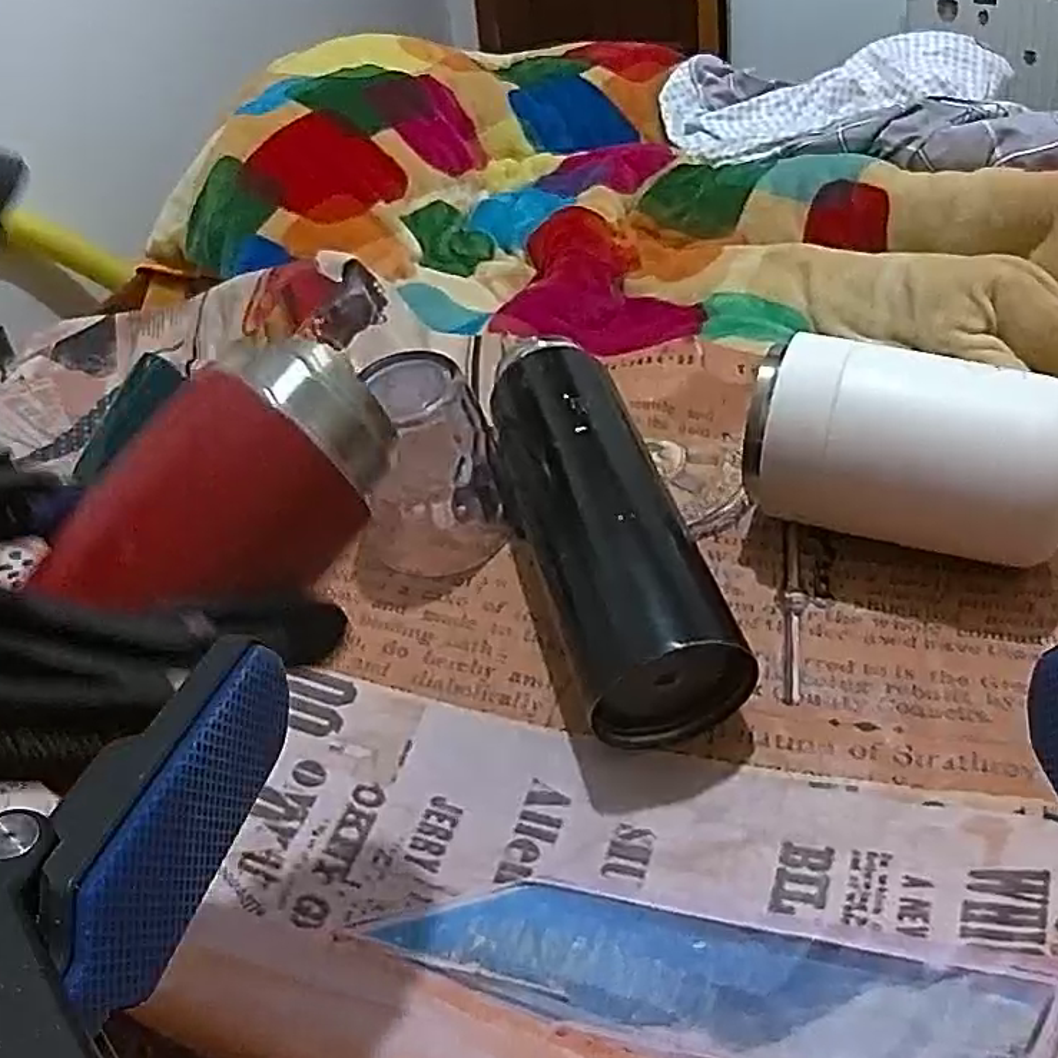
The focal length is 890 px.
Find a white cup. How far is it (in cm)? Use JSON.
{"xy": [915, 451], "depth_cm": 33.3}
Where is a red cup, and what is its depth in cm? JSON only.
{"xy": [221, 487], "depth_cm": 18.1}
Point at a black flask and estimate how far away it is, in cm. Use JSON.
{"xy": [622, 544], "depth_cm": 31.7}
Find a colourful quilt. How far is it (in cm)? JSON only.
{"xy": [822, 229], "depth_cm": 80.1}
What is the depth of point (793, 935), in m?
0.248
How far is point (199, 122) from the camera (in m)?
1.702
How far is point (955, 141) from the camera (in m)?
0.789
